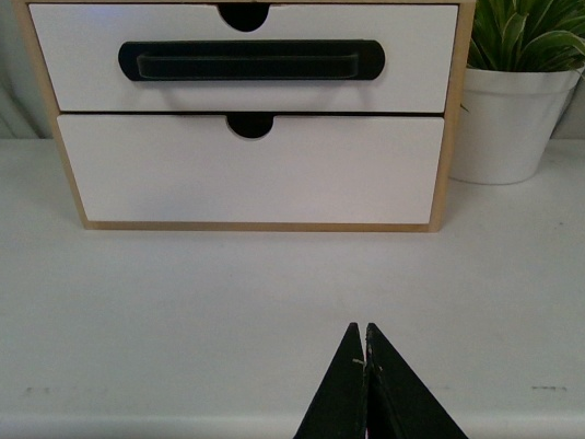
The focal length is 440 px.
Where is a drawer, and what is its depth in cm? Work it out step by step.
Location: (326, 169)
Opposite edges: (71, 167), (435, 170)
Size in pixels = √((435 - 71)² + (170 - 167)²) = 364 px
Actual size ≈ 32.2 cm
Distance from the camera = focal length · actual size / size in pixels = 440 · 32.2 / 364 = 38.9 cm
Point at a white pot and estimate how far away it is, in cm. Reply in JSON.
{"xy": [513, 110], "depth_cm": 46.0}
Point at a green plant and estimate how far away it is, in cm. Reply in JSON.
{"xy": [545, 19], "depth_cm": 43.3}
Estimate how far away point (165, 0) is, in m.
0.317
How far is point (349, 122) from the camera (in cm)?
35.9
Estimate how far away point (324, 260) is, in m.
0.385
